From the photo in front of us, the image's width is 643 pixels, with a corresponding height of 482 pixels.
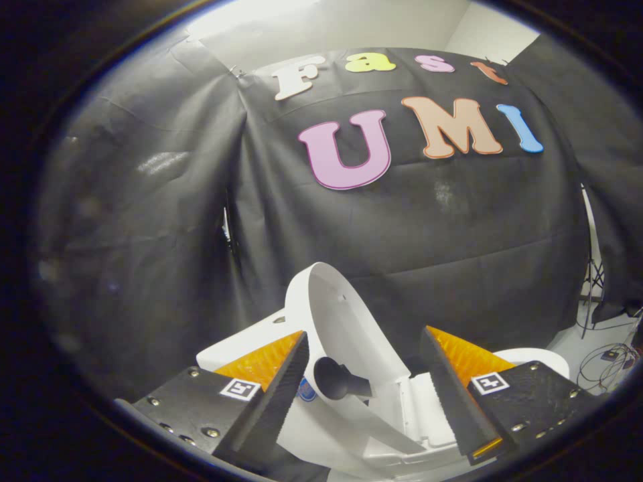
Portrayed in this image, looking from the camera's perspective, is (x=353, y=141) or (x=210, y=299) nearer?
(x=210, y=299)

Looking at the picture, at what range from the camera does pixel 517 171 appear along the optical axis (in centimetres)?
54.5

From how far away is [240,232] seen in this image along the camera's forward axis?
70.7 centimetres

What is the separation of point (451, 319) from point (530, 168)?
76.7 centimetres

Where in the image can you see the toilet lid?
(338, 321)

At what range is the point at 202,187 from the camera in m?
0.58

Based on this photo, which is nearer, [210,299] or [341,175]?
[210,299]

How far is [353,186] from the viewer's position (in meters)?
0.68

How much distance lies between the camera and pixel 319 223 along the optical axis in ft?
2.32

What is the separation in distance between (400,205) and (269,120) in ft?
2.18

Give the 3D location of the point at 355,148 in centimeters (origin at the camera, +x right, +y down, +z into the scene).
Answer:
(10.2, -36.3, 68.5)

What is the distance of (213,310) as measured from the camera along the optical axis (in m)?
0.56

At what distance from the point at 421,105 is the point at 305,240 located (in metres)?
0.73

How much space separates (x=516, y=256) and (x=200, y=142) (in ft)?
3.82

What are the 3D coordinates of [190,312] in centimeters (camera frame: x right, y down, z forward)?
(-36.6, 20.8, 48.8)

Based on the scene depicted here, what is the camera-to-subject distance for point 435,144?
0.62 meters

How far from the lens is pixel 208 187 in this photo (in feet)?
1.99
